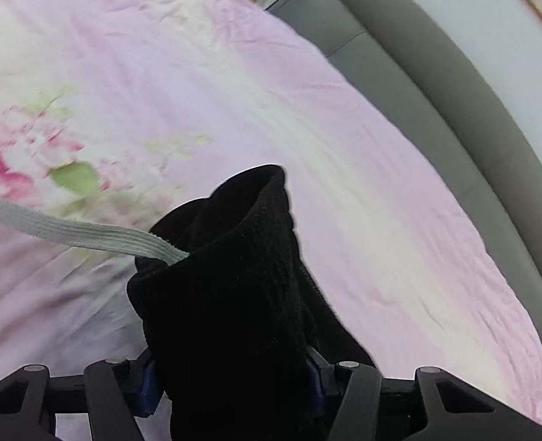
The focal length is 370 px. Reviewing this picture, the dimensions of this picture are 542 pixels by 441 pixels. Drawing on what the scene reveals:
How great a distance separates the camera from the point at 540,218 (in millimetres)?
1058

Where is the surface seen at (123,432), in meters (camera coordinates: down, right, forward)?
(0.042, -0.029, 0.060)

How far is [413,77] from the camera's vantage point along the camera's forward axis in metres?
1.115

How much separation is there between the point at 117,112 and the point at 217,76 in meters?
0.269

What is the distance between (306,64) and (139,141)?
0.619 m

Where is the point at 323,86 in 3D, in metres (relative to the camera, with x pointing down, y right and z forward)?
(-0.304, 0.123, 0.798)

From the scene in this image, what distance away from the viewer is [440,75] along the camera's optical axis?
109.1cm

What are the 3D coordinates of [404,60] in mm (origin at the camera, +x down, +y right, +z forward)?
(-546, 456, 1113)

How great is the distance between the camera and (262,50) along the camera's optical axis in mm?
742

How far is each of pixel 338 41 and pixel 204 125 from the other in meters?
0.949

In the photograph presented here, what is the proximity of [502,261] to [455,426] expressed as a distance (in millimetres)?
1273

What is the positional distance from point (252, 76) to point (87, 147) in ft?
1.522

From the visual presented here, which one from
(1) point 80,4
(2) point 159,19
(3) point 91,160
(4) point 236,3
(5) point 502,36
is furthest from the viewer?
(5) point 502,36

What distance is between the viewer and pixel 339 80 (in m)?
0.861

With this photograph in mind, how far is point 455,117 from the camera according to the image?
1.098 metres

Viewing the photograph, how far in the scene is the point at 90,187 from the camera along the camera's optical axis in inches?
9.00

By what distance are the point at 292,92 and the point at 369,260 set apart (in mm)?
378

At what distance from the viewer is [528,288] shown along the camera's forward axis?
107.0 cm

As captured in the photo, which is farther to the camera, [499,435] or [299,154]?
[299,154]

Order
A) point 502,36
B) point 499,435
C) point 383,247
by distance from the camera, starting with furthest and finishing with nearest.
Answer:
1. point 502,36
2. point 383,247
3. point 499,435

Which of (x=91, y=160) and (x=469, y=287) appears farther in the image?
(x=469, y=287)

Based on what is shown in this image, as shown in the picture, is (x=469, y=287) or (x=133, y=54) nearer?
(x=133, y=54)

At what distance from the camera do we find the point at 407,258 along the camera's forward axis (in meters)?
0.668
